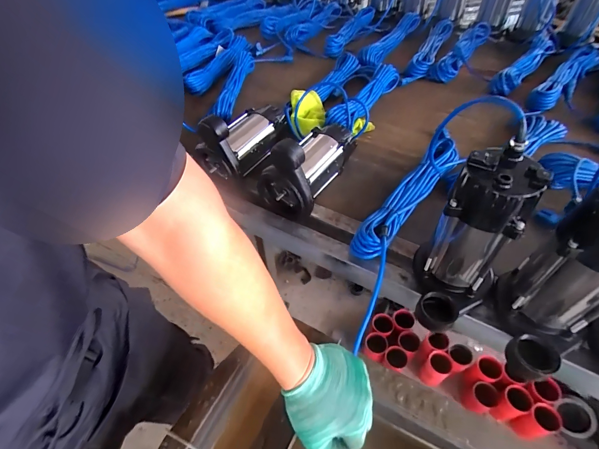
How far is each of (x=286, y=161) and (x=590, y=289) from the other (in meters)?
0.452

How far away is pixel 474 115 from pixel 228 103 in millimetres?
635

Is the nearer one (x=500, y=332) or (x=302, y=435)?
(x=302, y=435)

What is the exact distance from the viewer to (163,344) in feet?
1.890

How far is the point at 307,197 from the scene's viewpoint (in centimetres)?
58.2

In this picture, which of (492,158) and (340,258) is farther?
(340,258)

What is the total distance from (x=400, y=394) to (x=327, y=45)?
1.026 meters

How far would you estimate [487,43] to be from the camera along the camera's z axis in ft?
3.464

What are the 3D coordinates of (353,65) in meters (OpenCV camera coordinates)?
(0.160, -0.472, 0.957)

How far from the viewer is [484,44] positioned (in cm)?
105.7

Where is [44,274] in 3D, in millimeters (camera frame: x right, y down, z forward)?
(-183, 36, 232)

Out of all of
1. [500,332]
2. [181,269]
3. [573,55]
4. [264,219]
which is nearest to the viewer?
[181,269]

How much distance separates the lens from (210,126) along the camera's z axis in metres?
0.593

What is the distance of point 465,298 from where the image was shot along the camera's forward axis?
48.9cm

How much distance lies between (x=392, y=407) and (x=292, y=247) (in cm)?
31.3

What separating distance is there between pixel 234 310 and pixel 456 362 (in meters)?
1.032

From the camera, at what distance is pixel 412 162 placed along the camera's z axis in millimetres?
713

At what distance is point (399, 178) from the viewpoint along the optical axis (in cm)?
72.4

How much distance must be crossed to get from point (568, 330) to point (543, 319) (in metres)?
0.028

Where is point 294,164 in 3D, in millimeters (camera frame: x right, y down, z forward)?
(-9, -101, 545)

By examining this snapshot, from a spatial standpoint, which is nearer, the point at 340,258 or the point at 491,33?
the point at 340,258

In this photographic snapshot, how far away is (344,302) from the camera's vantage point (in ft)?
4.569

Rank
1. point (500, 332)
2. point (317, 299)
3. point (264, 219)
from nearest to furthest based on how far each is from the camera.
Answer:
point (500, 332)
point (264, 219)
point (317, 299)
